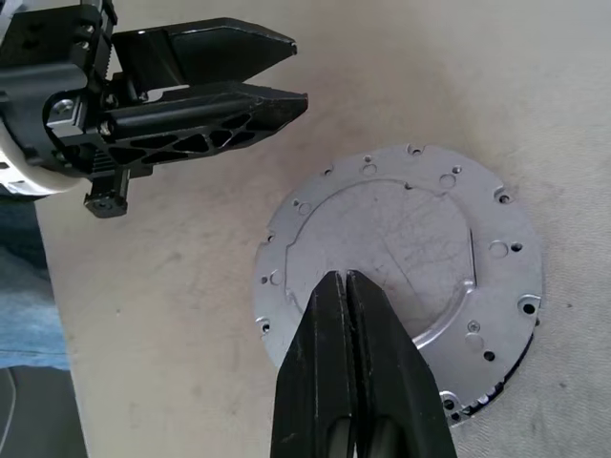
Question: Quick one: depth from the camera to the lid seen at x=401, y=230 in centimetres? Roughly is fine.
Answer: Roughly 11 cm.

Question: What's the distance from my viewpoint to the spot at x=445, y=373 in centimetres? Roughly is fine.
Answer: Roughly 9 cm from the viewpoint.

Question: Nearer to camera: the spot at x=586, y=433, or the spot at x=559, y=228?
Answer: The spot at x=586, y=433, by the look of it.

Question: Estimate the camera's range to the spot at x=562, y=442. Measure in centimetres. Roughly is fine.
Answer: Somewhere near 11 cm.

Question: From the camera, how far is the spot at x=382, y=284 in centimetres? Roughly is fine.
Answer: Close to 10 cm.

